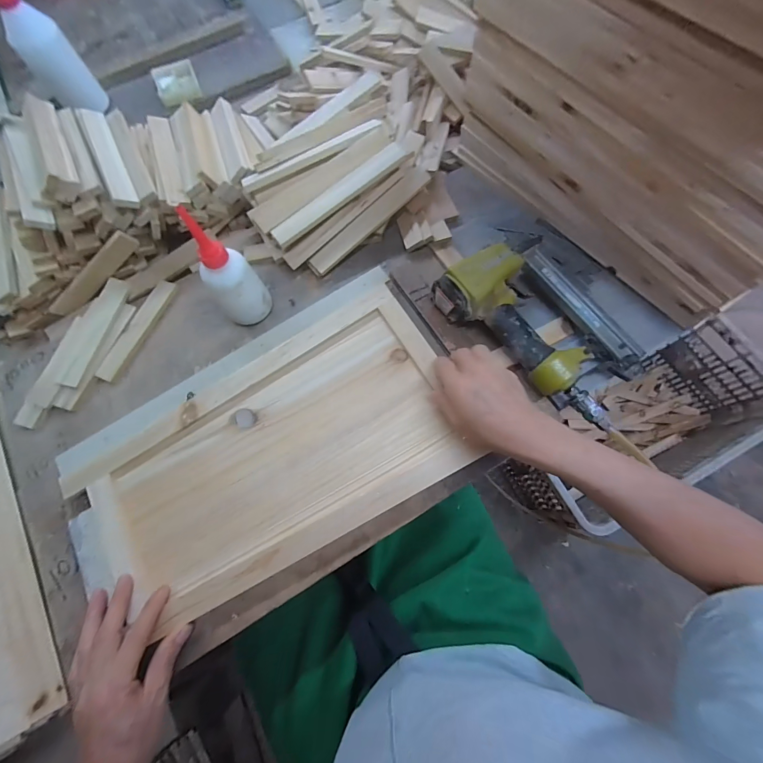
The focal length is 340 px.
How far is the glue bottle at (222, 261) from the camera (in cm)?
40.5
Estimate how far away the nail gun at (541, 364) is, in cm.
42.2
